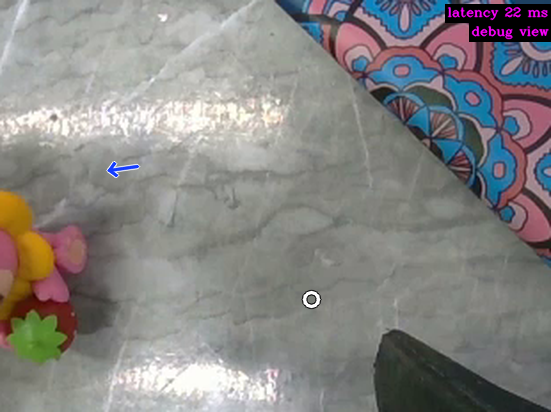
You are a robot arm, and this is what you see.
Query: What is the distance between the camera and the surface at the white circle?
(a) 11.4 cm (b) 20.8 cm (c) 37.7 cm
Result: (b)
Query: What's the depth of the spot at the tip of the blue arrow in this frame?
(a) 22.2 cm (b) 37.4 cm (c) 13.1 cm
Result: (a)
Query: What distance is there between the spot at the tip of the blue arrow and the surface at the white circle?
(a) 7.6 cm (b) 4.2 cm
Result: (a)
